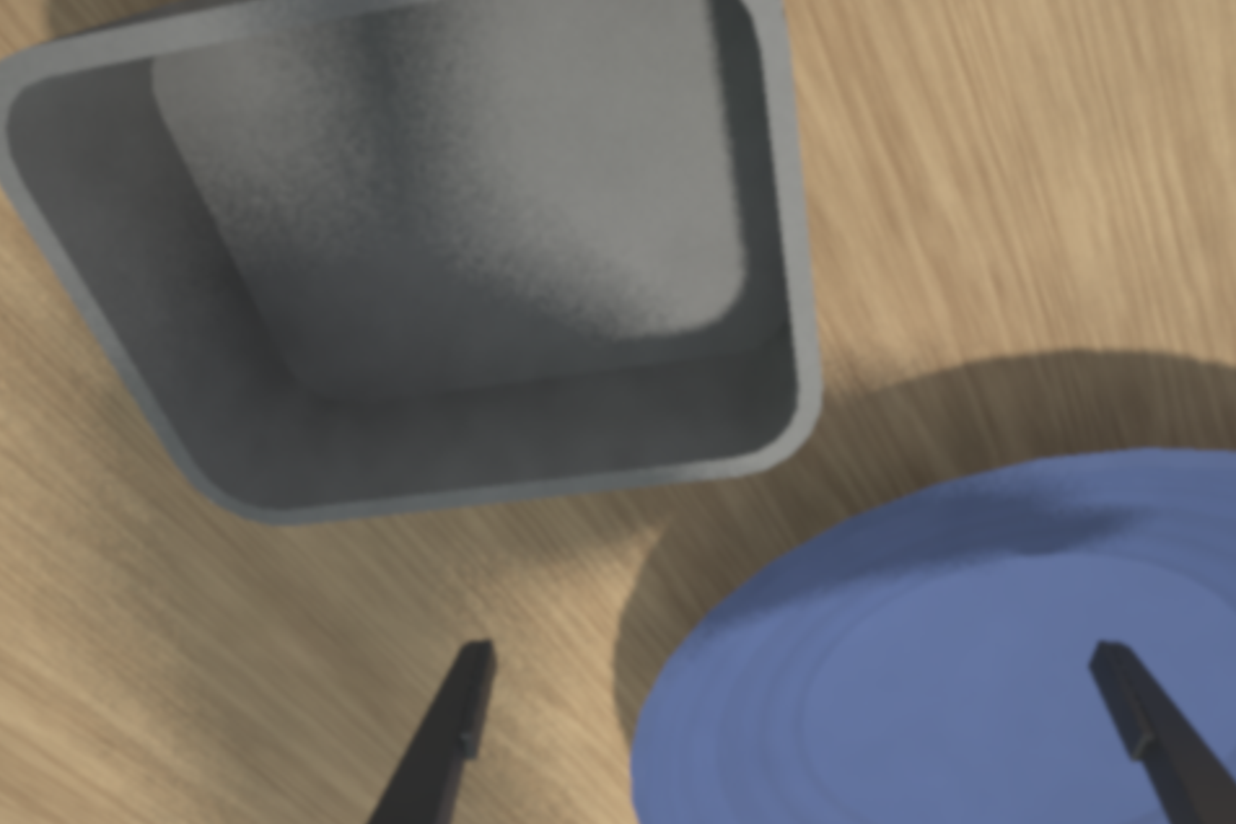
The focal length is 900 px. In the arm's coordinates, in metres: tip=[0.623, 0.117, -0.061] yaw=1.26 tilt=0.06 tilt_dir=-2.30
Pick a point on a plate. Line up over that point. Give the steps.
Plate: pixel (983, 752)
Going straight down, the gripper lands at: (791, 595)
Gap right in the image ≈ 0.048 m
Gap up in the image ≈ -0.059 m
Image right, in the arm's axes = (cos(yaw), sin(yaw)) = (cos(1.26), sin(1.26)) = (0.306, 0.952)
Image up, in the arm's axes = (-sin(yaw), cos(yaw)) = (-0.952, 0.306)
Move = gap right * image right + gap up * image up = 0.048 * (0.306, 0.952) + (-0.059) * (-0.952, 0.306) = (0.071, 0.028) m
New position = tip + move = (0.623, 0.117) + (0.071, 0.028) = (0.694, 0.145) m
Length of the move = sqrt(0.071^2 + 0.028^2) = 0.076 m
Lined up already (within 0.02 m)? 0.076 >= 0.02, so no
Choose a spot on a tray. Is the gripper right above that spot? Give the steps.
Tray: pixel (439, 218)
Going straight down, the gripper lands at: (791, 595)
Gap right in the image ≈ -0.057 m
Gap up in the image ≈ 0.058 m
Image right, in the arm's axes = (cos(yaw), sin(yaw)) = (cos(1.26), sin(1.26)) = (0.306, 0.952)
Image up, in the arm's axes = (-sin(yaw), cos(yaw)) = (-0.952, 0.306)
Move = gap right * image right + gap up * image up = -0.057 * (0.306, 0.952) + 0.058 * (-0.952, 0.306) = (-0.073, -0.037) m
New position = tip + move = (0.623, 0.117) + (-0.073, -0.037) = (0.550, 0.080) m
Length of the move = sqrt((-0.073)^2 + (-0.037)^2) = 0.082 m
Lined up (within 0.02 m)? 0.082 >= 0.02, so no
